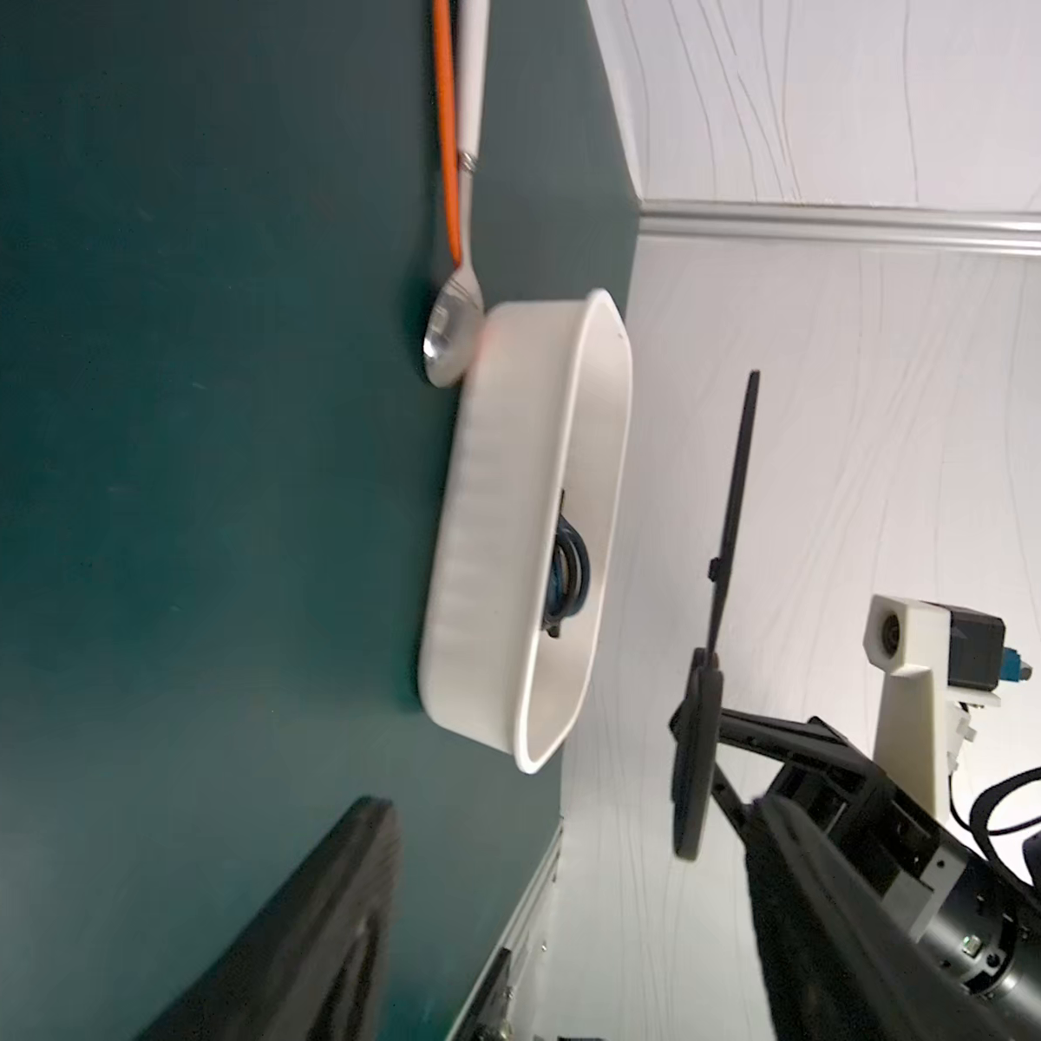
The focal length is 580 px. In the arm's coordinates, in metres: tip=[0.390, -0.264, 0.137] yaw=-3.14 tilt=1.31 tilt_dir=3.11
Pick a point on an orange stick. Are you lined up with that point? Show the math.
Orange stick: pixel (448, 160)
Spot straight below the gripper: (13, 685)
Error right in the picture ≈ 0.205 m
Error up in the picture ≈ 0.092 m
Picture right, in the arm's axes = (cos(yaw), sin(yaw)) = (cos(-3.14), sin(-3.14)) = (-1.000, -0.002)
Picture up, in the arm's axes = (-sin(yaw), cos(yaw)) = (0.002, -1.000)
Move = error right · picture right + error up · picture up = 0.205 · (-1.000, -0.002) + 0.092 · (0.002, -1.000) = (-0.205, -0.092) m
Target = tip + move = (0.390, -0.264) + (-0.205, -0.092) = (0.185, -0.356) m
Length of the move = √((-0.205)² + (-0.092)²) = 0.225 m
Lined up (within 0.02 m)? 0.225 ≥ 0.02, so no
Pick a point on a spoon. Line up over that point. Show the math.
Spoon: pixel (460, 305)
Spot straight below the gripper: (13, 685)
Error right in the picture ≈ 0.198 m
Error up in the picture ≈ 0.037 m
Picture right, in the arm's axes = (cos(yaw), sin(yaw)) = (cos(-3.14), sin(-3.14)) = (-1.000, -0.002)
Picture up, in the arm's axes = (-sin(yaw), cos(yaw)) = (0.002, -1.000)
Move = error right · picture right + error up · picture up = 0.198 · (-1.000, -0.002) + 0.037 · (0.002, -1.000) = (-0.198, -0.037) m
Target = tip + move = (0.390, -0.264) + (-0.198, -0.037) = (0.192, -0.301) m
Length of the move = √((-0.198)² + (-0.037)²) = 0.201 m
Lined up before moving (within 0.02 m)? 0.201 ≥ 0.02, so no
